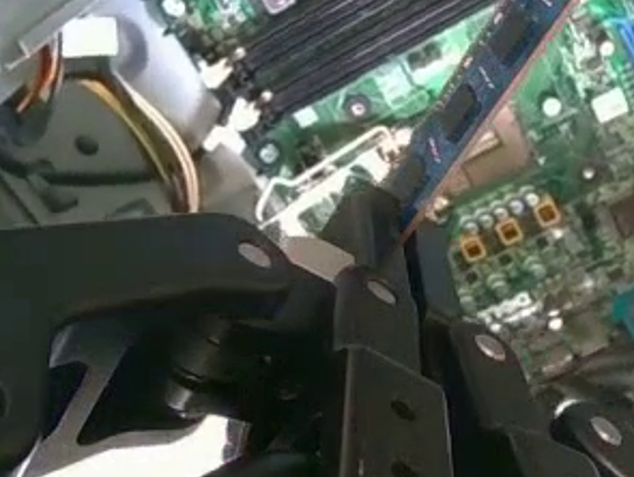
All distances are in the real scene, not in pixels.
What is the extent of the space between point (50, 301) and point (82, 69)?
28.7cm

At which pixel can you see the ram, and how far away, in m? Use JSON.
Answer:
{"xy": [519, 16], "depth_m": 0.144}

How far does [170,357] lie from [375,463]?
0.036m

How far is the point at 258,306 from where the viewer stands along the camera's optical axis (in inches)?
4.24

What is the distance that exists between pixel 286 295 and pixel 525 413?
3.4cm

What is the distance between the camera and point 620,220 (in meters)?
0.381

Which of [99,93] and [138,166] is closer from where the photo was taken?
[99,93]

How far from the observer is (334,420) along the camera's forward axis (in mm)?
86

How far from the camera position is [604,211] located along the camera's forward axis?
381mm

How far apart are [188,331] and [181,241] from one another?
0.44 inches

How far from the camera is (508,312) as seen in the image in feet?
1.332

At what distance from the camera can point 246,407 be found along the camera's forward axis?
0.114 meters

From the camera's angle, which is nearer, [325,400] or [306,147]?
[325,400]

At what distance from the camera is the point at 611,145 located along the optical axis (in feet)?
1.203

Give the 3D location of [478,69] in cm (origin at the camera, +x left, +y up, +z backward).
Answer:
(-2.8, 3.0, -14.9)

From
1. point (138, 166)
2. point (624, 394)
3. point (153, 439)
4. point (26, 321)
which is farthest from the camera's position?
point (138, 166)

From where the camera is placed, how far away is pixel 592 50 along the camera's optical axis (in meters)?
0.348

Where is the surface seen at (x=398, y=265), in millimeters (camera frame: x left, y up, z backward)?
(-13, -4, -135)
